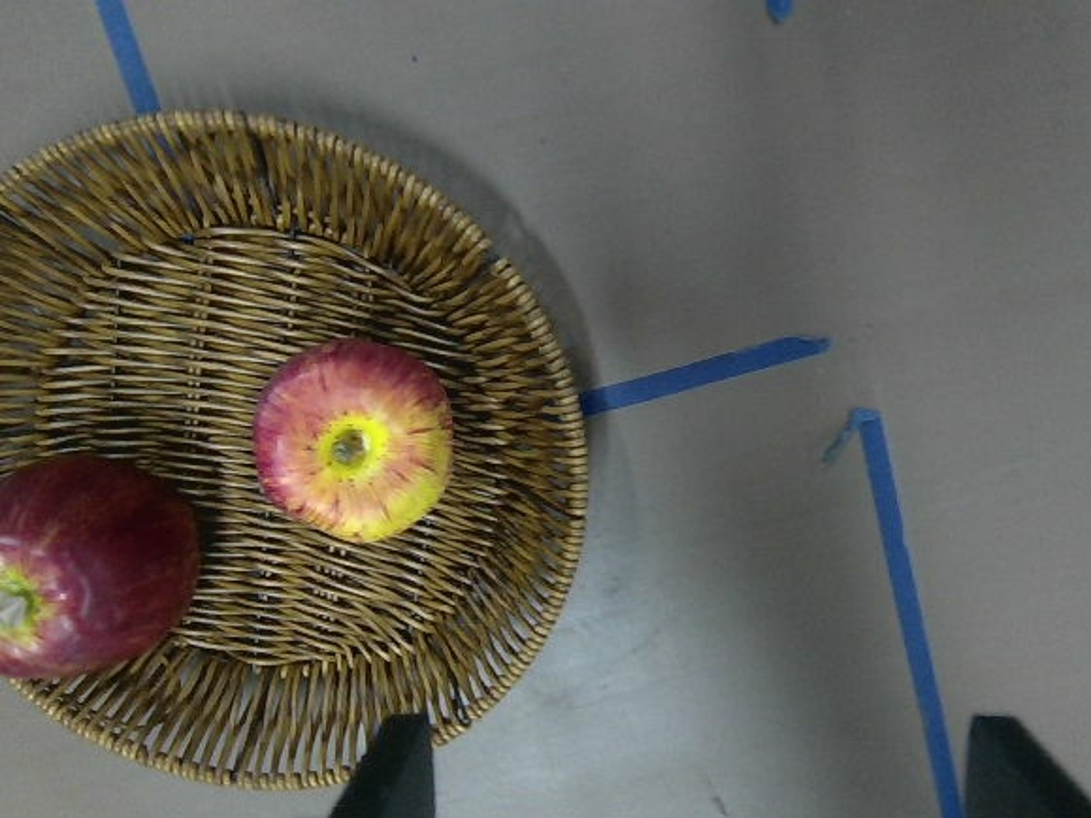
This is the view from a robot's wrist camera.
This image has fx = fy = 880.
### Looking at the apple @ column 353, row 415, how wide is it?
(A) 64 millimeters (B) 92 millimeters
A

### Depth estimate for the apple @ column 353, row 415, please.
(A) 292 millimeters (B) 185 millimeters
A

